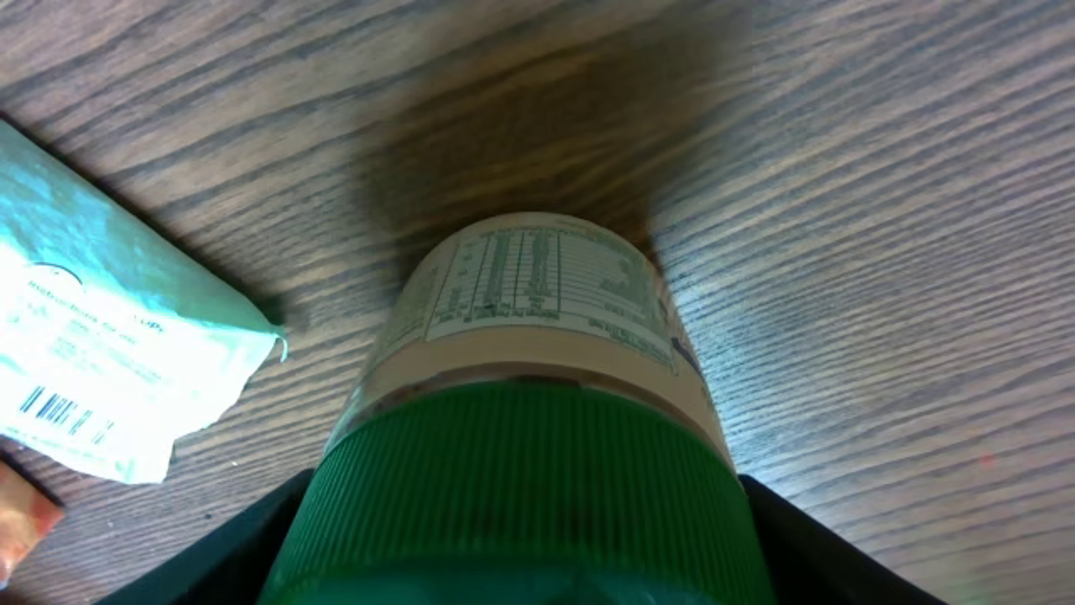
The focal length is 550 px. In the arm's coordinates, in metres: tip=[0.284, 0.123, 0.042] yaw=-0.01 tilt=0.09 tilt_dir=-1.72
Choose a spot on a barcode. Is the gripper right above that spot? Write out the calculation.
Barcode: pixel (46, 405)
Where the gripper would land: (536, 341)
Error right in the image ≈ -0.119 m
Error up in the image ≈ -0.011 m
Image right, in the arm's axes = (cos(yaw), sin(yaw)) = (cos(-0.01), sin(-0.01)) = (1.000, -0.010)
Image up, in the arm's axes = (-sin(yaw), cos(yaw)) = (0.010, 1.000)
Move = error right · image right + error up · image up = -0.119 · (1.000, -0.010) + (-0.011) · (0.010, 1.000) = (-0.119, -0.010) m
New position = tip + move = (0.284, 0.123) + (-0.119, -0.010) = (0.165, 0.113) m
Length of the move = √((-0.119)² + (-0.010)²) = 0.119 m
Lined up (within 0.02 m)? 0.119 ≥ 0.02, so no
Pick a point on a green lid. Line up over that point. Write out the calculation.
Green lid: pixel (506, 478)
Where the gripper would land: (536, 341)
Error right in the image ≈ -0.002 m
Error up in the image ≈ 0.031 m (measured parallel to the ground, though from here the point appears below the landing spot)
Image right, in the arm's axes = (cos(yaw), sin(yaw)) = (cos(-0.01), sin(-0.01)) = (1.000, -0.010)
Image up, in the arm's axes = (-sin(yaw), cos(yaw)) = (0.010, 1.000)
Move = error right · image right + error up · image up = -0.002 · (1.000, -0.010) + 0.031 · (0.010, 1.000) = (-0.002, 0.031) m
New position = tip + move = (0.284, 0.123) + (-0.002, 0.031) = (0.282, 0.154) m
Length of the move = √((-0.002)² + 0.031²) = 0.031 m
Already lined up (within 0.02 m)? 0.031 ≥ 0.02, so no
